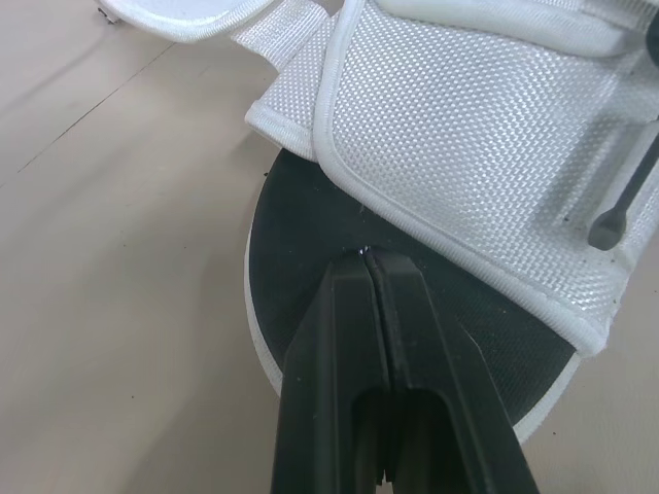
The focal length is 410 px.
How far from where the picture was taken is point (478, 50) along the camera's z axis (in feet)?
0.33

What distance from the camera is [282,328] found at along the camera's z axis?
0.09 m

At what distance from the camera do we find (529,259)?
9.0cm

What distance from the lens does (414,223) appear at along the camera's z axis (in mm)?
96

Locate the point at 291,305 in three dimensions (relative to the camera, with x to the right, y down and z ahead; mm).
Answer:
(-9, 14, 94)

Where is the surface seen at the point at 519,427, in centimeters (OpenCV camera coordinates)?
(4.0, 3.8, 8.4)

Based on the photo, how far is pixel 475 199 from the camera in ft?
0.31

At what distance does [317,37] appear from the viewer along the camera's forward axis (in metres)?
0.12

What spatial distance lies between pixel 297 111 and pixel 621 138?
78mm

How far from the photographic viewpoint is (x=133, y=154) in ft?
0.51

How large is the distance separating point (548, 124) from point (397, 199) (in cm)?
3.9

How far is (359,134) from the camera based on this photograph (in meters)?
0.10

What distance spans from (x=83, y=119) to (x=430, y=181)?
15.1cm

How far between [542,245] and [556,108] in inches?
1.31

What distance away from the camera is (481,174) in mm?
95

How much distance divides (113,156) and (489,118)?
13.5 centimetres

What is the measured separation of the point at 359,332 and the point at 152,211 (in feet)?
0.34

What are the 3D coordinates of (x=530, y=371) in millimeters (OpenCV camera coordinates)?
(43, 27, 86)
